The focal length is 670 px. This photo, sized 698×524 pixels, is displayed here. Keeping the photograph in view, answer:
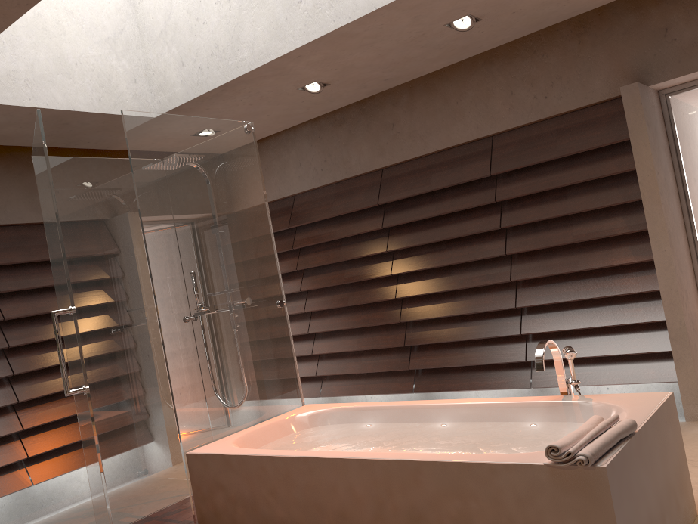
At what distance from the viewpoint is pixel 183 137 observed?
355 cm

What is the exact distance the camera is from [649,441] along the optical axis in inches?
93.3

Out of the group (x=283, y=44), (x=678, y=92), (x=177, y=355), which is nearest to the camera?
(x=177, y=355)

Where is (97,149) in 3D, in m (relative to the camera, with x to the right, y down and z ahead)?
(-2.03, -0.91, 5.37)

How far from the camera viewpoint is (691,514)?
2.64 meters

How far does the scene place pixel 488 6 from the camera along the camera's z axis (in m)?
3.66

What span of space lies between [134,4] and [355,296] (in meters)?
2.75

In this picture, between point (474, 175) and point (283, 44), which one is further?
point (474, 175)

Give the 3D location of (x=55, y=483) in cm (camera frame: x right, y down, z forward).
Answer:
(-211, 159, 479)

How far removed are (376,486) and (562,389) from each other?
1027 millimetres

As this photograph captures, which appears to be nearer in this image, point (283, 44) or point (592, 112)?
point (283, 44)

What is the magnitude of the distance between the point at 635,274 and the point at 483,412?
1744 mm

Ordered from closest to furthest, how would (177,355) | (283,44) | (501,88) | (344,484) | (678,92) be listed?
(344,484) < (177,355) < (283,44) < (678,92) < (501,88)

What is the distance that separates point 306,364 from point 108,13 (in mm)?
3258

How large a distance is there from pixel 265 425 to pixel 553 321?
2.15m

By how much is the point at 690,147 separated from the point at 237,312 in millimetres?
3013

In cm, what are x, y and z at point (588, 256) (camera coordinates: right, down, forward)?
(156, -3, 441)

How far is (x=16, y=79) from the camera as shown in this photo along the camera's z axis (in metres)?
3.83

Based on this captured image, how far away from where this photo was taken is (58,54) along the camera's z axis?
160 inches

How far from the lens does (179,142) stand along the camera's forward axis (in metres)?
3.52

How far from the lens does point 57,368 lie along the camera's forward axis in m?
4.84

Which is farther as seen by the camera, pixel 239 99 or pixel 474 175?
pixel 474 175

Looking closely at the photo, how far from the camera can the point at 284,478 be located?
2832 millimetres
